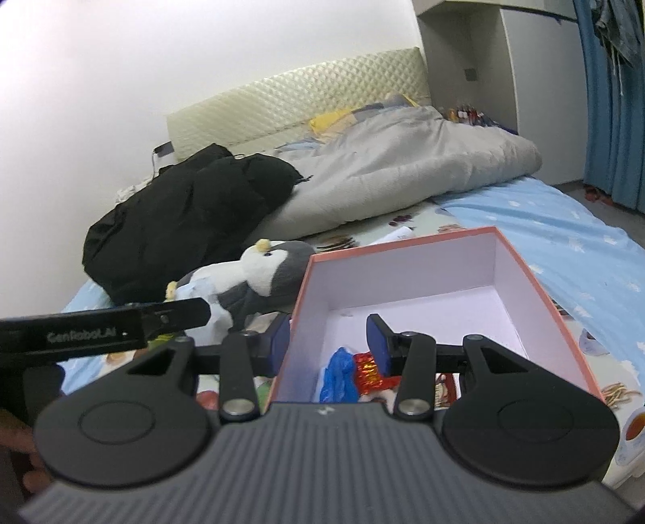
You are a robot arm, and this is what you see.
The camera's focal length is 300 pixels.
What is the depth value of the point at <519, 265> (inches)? 13.2
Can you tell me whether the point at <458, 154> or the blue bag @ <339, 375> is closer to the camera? blue bag @ <339, 375>
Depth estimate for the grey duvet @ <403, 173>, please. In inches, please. 28.3
